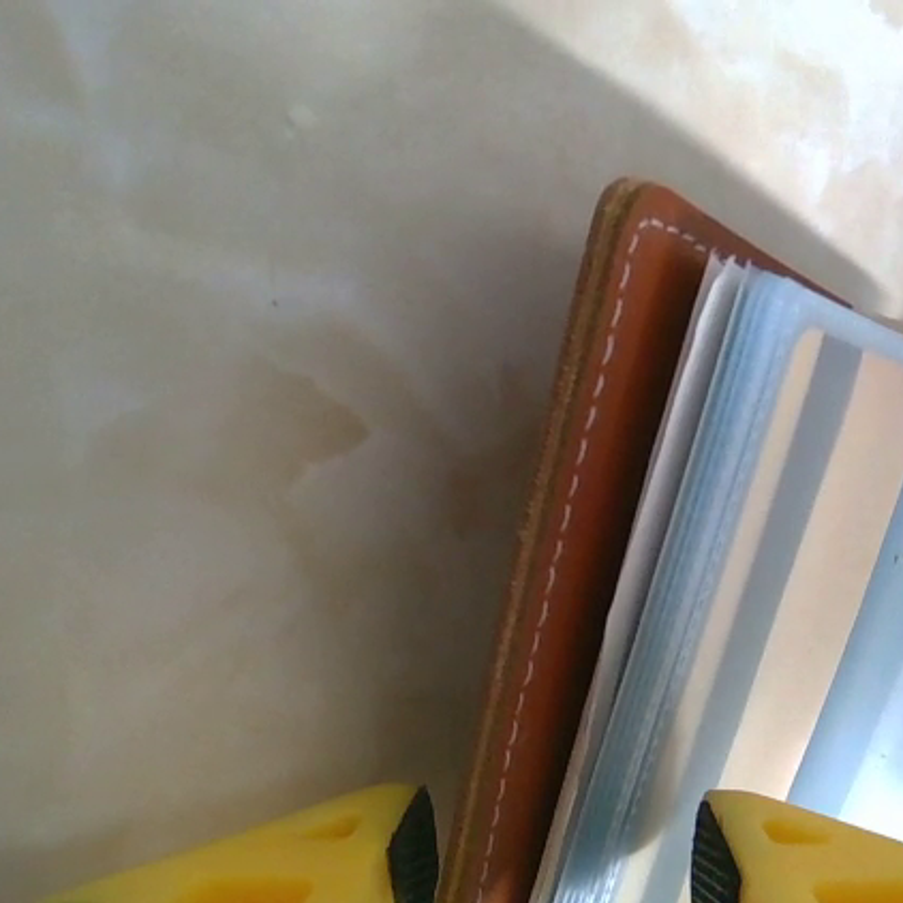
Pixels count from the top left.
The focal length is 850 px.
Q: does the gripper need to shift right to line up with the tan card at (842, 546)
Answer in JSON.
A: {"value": true}
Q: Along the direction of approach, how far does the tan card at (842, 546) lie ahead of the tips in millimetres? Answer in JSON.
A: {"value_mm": 27}
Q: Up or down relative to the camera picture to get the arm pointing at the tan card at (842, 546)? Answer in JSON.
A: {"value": "up"}
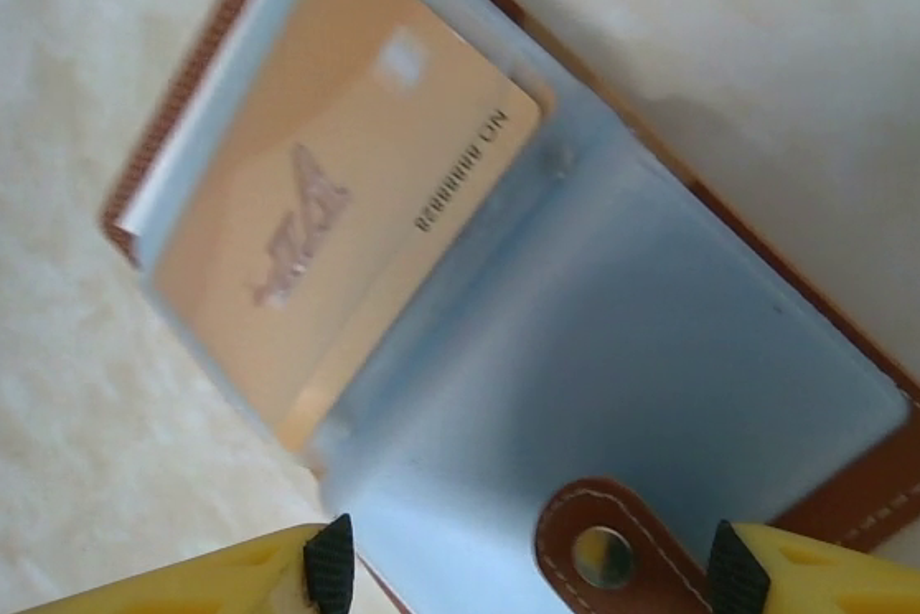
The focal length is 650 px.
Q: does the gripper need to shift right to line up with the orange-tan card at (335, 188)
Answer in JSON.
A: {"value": false}
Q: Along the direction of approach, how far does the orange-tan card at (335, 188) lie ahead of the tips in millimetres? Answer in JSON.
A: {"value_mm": 49}
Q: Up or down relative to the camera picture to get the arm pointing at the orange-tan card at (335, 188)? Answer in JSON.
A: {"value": "up"}
